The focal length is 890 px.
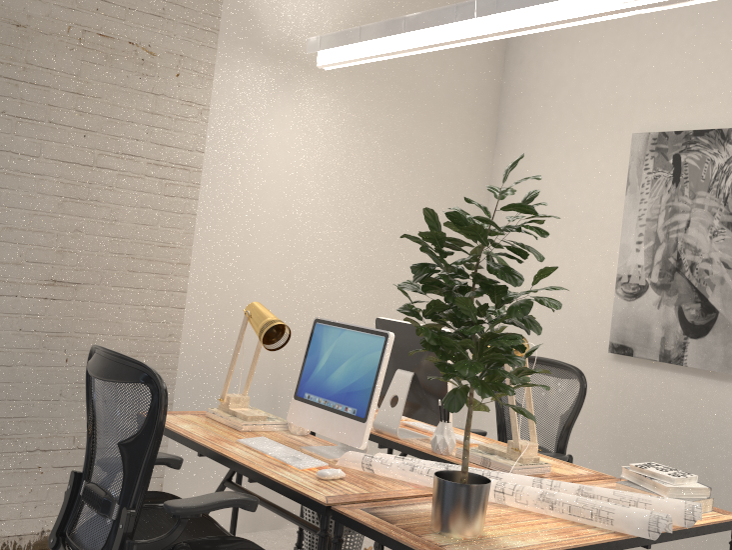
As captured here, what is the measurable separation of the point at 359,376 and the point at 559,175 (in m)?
2.44

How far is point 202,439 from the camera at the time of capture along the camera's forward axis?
10.9ft

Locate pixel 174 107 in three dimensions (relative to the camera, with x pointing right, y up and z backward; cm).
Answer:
(-92, 80, -426)

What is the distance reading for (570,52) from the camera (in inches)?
202

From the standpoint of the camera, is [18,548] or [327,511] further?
[18,548]

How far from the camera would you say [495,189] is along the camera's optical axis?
252cm

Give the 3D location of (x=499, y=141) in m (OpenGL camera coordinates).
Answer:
(0.85, 0.84, -5.54)

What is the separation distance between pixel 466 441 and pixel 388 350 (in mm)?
709

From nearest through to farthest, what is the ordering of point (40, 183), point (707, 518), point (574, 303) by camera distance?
1. point (707, 518)
2. point (40, 183)
3. point (574, 303)

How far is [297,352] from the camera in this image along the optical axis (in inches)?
189

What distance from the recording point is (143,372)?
2635 millimetres

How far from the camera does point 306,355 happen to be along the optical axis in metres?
3.47

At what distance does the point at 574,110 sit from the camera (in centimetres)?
507

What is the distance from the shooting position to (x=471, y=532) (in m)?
2.41

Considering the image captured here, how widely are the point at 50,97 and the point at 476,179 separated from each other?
2.60 m

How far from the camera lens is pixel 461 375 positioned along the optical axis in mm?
2358

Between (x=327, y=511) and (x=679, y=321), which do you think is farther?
(x=679, y=321)

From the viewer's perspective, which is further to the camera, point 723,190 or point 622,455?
point 622,455

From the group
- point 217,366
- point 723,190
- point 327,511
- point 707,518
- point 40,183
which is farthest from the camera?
point 217,366

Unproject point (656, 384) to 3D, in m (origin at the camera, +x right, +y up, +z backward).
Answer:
(1.49, -0.56, -4.49)

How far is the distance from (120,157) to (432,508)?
2429 millimetres

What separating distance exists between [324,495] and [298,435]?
0.89m

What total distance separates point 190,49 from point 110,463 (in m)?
2.25
